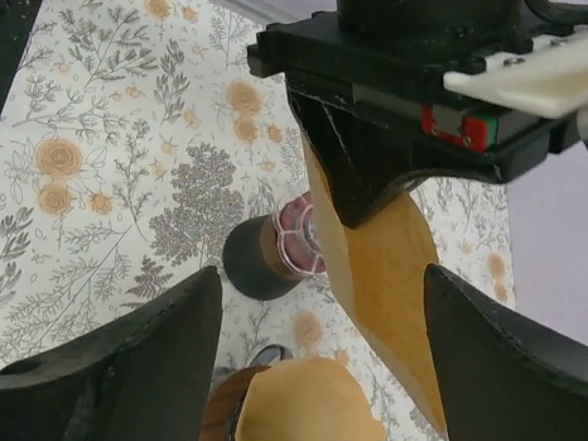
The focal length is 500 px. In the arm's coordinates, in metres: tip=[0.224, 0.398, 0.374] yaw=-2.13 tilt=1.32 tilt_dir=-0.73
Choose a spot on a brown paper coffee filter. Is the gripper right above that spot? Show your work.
Brown paper coffee filter: pixel (311, 436)
Going straight down, the gripper lands at: (97, 375)
Error right in the image ≈ 0.132 m
Error up in the image ≈ -0.048 m
Image right, in the arm's axes = (cos(yaw), sin(yaw)) = (cos(-2.13), sin(-2.13)) = (-0.531, -0.848)
Image up, in the arm's axes = (-sin(yaw), cos(yaw)) = (0.848, -0.531)
Move = error right · image right + error up · image up = 0.132 · (-0.531, -0.848) + (-0.048) · (0.848, -0.531) = (-0.111, -0.086) m
Target = tip + move = (0.224, 0.398) + (-0.111, -0.086) = (0.113, 0.312) m
Length of the move = √((-0.111)² + (-0.086)²) = 0.140 m
Lined up (within 0.02 m)? 0.140 ≥ 0.02, so no
